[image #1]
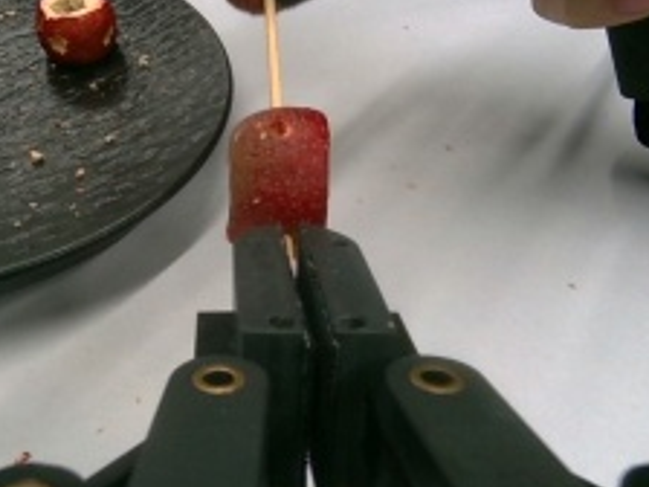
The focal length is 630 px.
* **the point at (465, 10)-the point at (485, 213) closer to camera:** the point at (485, 213)
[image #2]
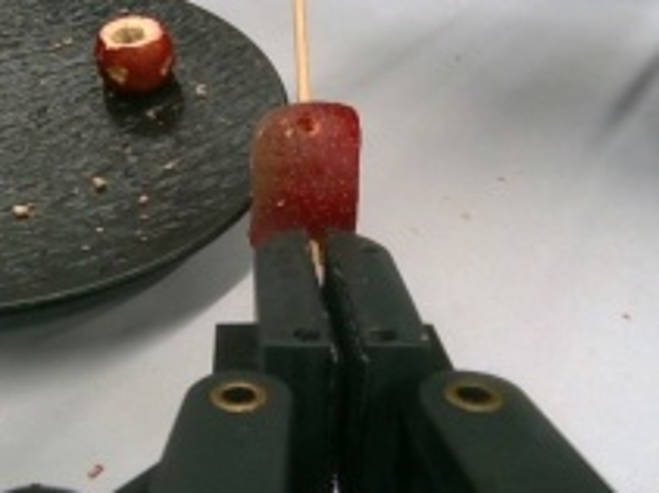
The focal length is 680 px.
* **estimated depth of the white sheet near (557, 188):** 28 centimeters
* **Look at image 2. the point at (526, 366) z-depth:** 21 centimeters
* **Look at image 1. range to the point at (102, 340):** 16 centimeters
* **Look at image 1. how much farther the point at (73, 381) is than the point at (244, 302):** 7 centimeters
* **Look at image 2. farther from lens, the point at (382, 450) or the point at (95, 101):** the point at (95, 101)
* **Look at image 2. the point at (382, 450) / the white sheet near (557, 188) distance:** 22 centimeters
